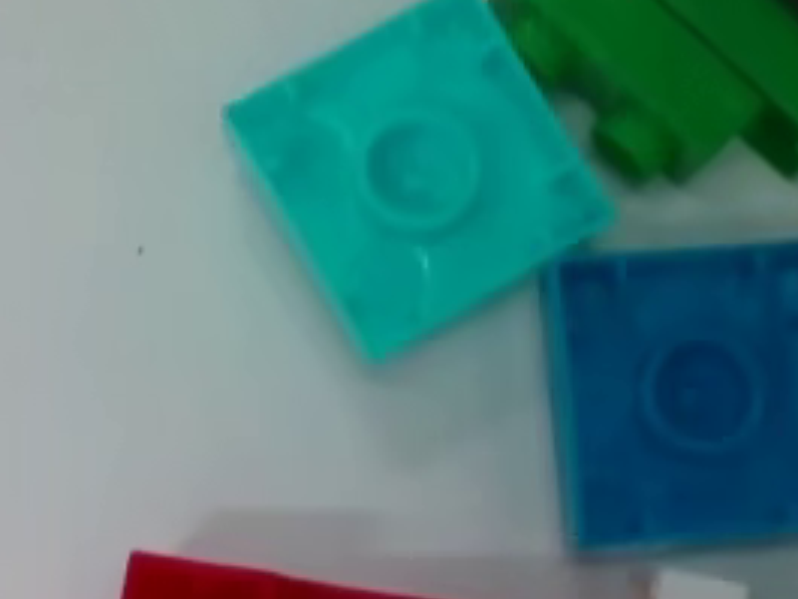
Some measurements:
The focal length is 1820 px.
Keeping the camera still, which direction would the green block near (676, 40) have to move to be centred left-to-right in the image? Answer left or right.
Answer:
left
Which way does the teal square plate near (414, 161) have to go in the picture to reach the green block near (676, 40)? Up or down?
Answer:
up
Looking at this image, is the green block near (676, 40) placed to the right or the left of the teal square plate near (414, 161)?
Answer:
right
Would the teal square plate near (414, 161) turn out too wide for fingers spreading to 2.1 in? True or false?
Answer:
false
